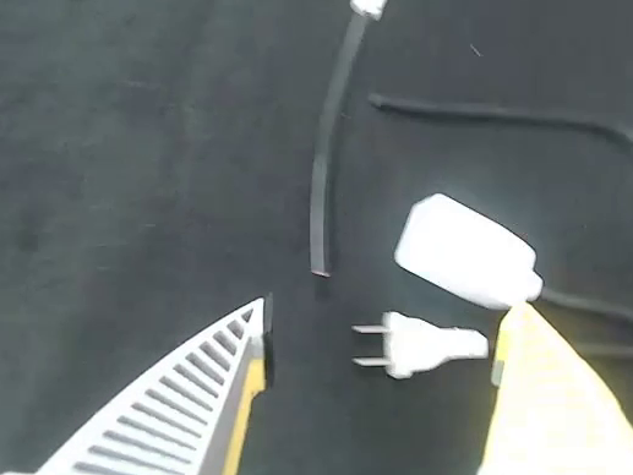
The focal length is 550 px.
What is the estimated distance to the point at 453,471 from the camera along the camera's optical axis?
0.207 meters

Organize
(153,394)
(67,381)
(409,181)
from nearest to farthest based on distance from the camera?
(153,394) < (67,381) < (409,181)

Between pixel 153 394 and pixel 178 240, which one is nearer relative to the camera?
pixel 153 394

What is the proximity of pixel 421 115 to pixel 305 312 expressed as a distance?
0.098 m

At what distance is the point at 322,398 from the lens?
20.4 cm

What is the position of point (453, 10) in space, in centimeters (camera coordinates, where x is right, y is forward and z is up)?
(6.2, 25.2, 10.3)

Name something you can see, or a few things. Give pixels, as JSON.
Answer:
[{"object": "white outlet socket", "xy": [465, 254]}]

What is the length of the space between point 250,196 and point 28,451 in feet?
0.379

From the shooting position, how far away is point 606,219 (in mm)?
242

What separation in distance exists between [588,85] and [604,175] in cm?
4.4

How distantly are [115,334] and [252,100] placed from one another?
104 millimetres

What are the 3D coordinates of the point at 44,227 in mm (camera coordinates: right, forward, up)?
(-98, 199, 4)

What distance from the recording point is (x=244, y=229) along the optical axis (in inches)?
8.32

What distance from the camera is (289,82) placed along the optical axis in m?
0.228

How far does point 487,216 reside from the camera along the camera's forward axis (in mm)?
231

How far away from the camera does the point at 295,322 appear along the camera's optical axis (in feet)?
0.681

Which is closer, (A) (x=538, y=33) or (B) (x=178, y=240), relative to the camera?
(B) (x=178, y=240)

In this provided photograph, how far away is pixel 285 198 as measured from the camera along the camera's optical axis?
0.217 m
